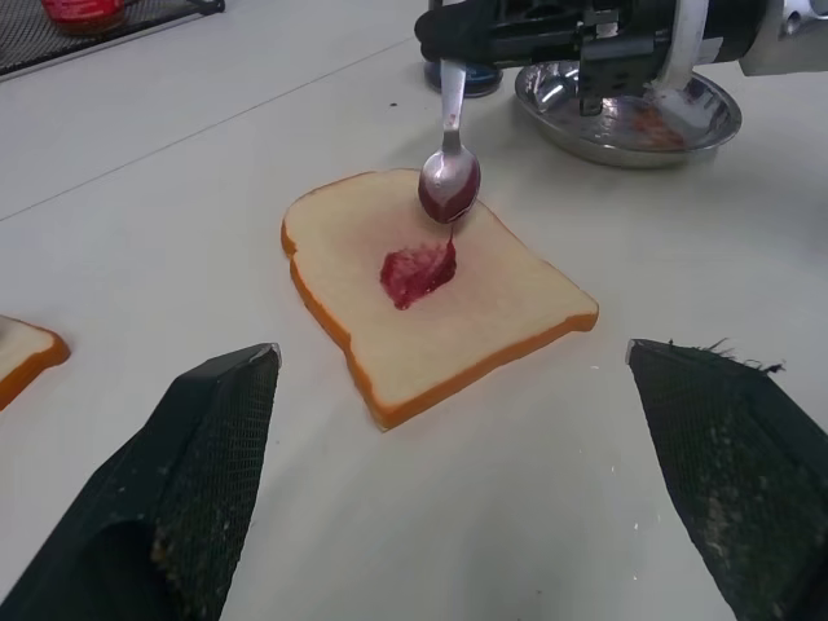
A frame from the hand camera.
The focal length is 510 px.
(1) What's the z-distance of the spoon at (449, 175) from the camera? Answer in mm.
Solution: 230
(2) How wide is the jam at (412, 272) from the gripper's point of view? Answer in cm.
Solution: 3.6
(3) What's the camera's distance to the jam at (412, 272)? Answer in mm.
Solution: 227
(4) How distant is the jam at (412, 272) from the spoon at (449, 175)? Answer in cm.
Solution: 4.8
